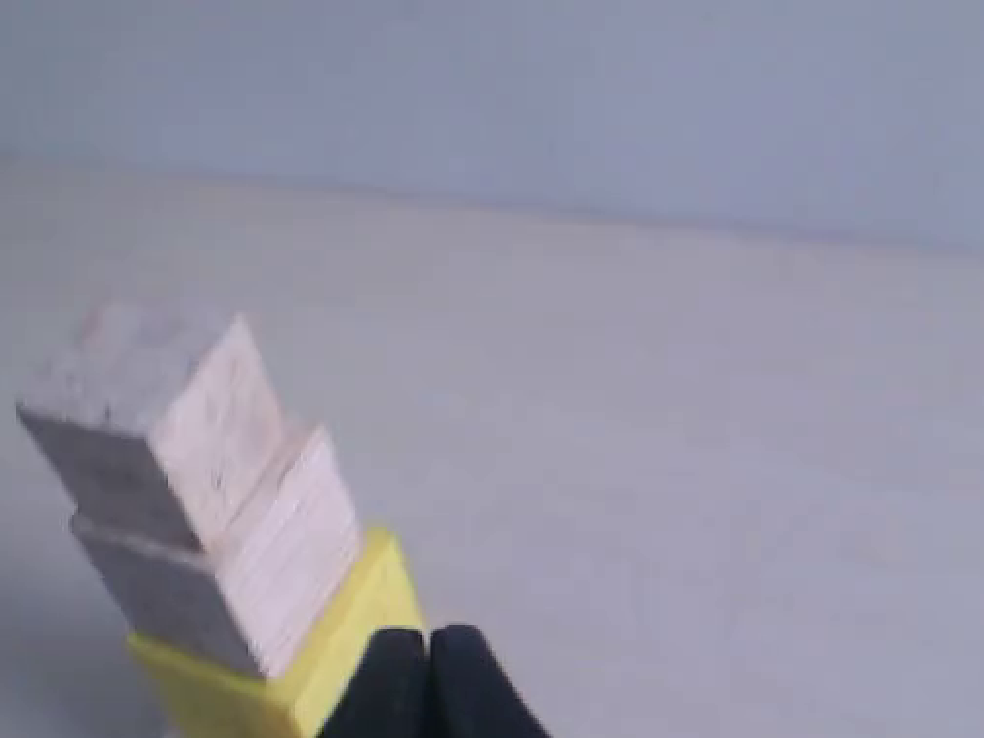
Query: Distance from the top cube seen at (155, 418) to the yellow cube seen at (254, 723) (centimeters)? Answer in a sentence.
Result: The segment joining the yellow cube seen at (254, 723) and the top cube seen at (155, 418) has a length of 10.9 cm.
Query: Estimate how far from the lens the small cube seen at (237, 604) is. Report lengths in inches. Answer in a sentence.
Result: The small cube seen at (237, 604) appears at a camera distance of 9.5 in.
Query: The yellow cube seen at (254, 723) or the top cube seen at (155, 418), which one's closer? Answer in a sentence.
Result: Weighing the top cube seen at (155, 418) against the yellow cube seen at (254, 723) for camera distance, the nearer is the top cube.
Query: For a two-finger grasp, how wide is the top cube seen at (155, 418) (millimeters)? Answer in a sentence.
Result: The top cube seen at (155, 418) has a width of 55 mm.
